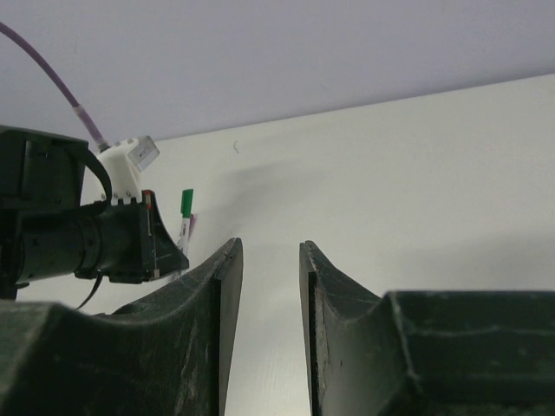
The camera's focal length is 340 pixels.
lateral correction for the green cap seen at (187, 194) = left
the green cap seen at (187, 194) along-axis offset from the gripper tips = 27.2 centimeters
